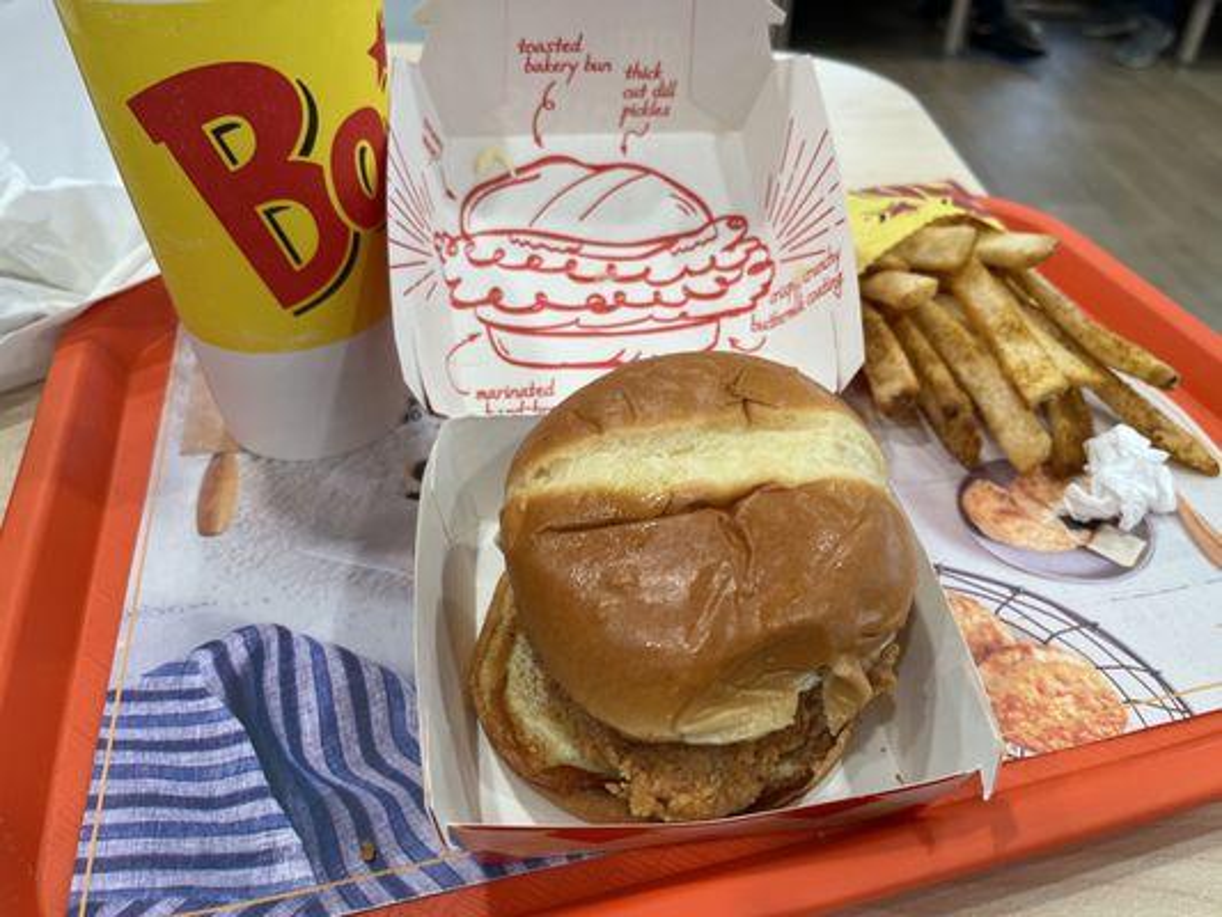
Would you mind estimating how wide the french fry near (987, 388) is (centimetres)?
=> 1.2 cm
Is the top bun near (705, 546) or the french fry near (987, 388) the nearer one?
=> the top bun
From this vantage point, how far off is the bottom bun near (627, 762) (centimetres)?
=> 32.8 cm
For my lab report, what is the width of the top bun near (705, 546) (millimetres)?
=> 104 mm
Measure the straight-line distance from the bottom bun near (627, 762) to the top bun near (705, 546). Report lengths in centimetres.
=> 5.8 cm
